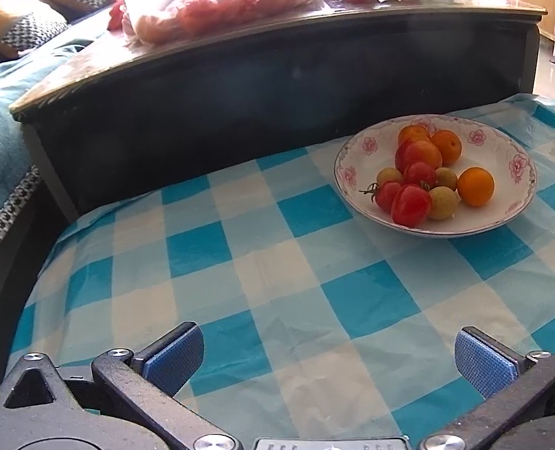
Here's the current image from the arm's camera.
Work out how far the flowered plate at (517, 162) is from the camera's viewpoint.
30.0 centimeters
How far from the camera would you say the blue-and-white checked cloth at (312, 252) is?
31.1 centimeters
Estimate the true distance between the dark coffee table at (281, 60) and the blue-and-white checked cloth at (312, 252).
19.6 centimeters
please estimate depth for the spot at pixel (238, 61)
36.2 centimeters
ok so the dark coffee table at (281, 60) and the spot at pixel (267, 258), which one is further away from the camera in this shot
the dark coffee table at (281, 60)
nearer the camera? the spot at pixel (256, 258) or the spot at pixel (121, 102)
the spot at pixel (256, 258)
